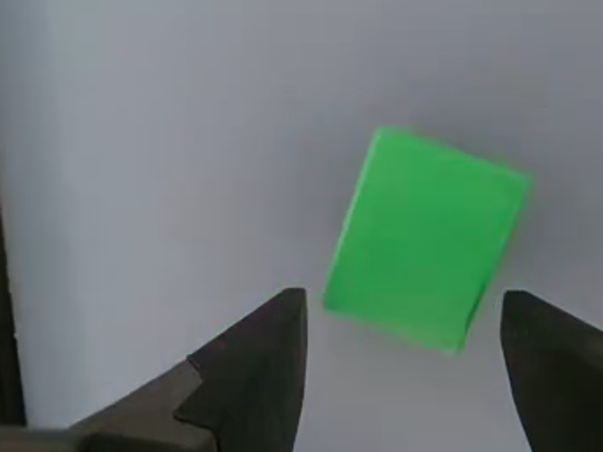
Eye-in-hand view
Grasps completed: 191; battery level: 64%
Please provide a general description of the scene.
A bright green block lies at an angle on a plain, pale grey surface. The dark fingers of a gripper extend into view from the bottom of the image, on either side of the area just below the block. A dark strip is visible at the lower left edge.
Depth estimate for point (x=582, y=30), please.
Approximately 10.3 cm
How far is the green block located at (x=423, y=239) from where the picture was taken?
Approximately 9.8 cm
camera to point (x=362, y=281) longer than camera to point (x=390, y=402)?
Nope
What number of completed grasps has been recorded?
The number of completed grasps recorded is 191.
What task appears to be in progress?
Grasping or releasing a green block.
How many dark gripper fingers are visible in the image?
Two dark gripper fingers are visible.
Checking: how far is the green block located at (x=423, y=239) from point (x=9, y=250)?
Approximately 10.2 cm
